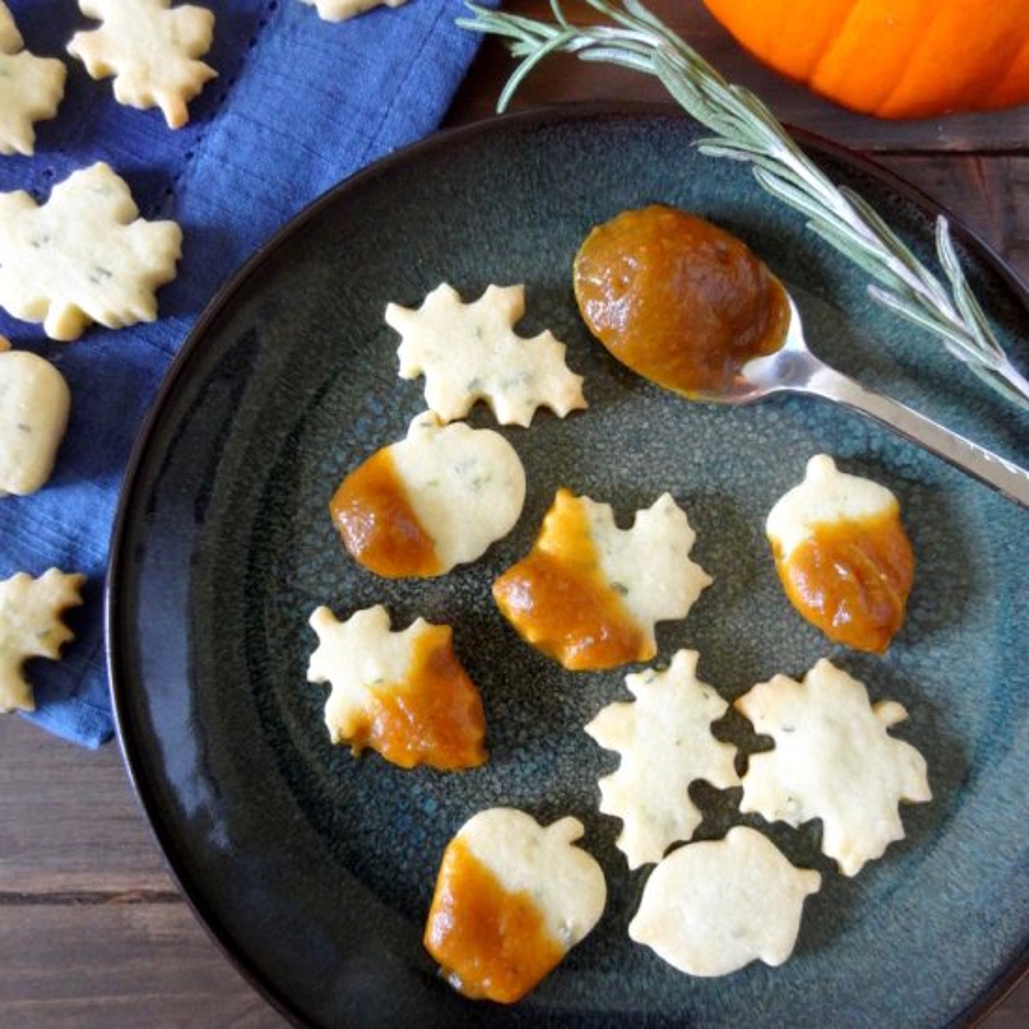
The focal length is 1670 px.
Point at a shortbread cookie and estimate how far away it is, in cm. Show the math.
Location: (831, 762)
Edges: (771, 680), (891, 842)
Apparent size = √((891 - 771)² + (842 - 680)²) = 202 px
True size ≈ 4.4 cm
Distance = focal length × true size / apparent size = 1670 × 4.4 / 202 = 36.4 cm
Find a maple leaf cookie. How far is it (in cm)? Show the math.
Location: (601, 582)
Edges: (507, 620), (693, 543)
Apparent size = √((693 - 507)² + (620 - 543)²) = 201 px
True size ≈ 4.4 cm
Distance = focal length × true size / apparent size = 1670 × 4.4 / 201 = 36.6 cm
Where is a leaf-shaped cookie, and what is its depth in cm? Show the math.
Location: (661, 756)
Edges: (642, 863), (681, 652)
Apparent size = √((681 - 642)² + (863 - 652)²) = 215 px
True size ≈ 4.7 cm
Distance = focal length × true size / apparent size = 1670 × 4.7 / 215 = 36.5 cm
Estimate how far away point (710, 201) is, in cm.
37.3
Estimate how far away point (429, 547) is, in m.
0.363
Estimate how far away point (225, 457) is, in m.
0.367
